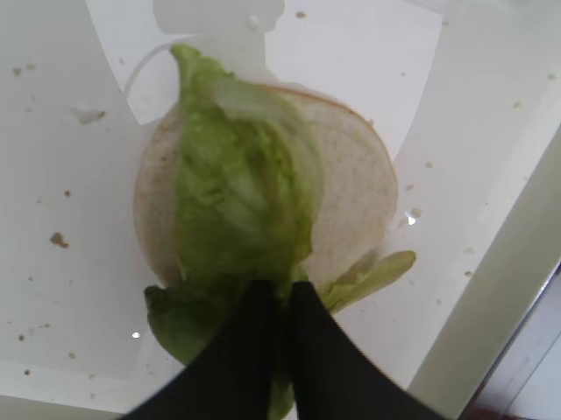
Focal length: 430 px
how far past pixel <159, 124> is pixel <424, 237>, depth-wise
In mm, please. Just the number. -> 29
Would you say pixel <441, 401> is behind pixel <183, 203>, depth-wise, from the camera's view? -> no
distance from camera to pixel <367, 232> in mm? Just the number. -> 150
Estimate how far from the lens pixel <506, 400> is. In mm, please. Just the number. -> 176
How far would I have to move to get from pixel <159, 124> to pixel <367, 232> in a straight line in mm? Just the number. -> 79
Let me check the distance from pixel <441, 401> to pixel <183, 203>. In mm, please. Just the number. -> 83
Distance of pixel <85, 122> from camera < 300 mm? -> yes
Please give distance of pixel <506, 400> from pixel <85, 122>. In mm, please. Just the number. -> 192
